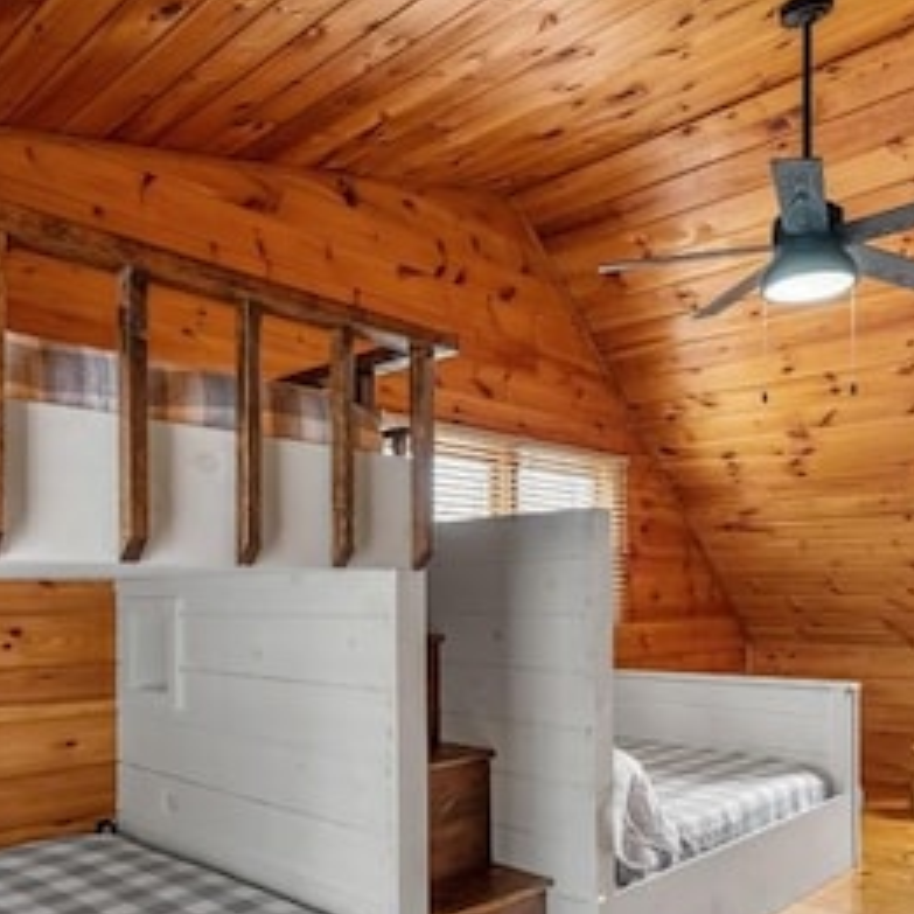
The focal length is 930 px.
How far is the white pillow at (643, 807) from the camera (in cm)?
258.2
